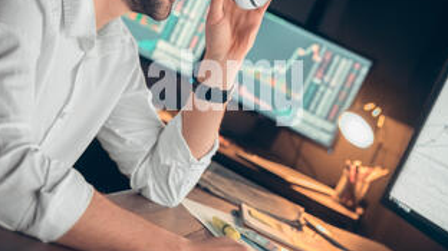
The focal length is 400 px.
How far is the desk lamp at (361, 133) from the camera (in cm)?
155.5
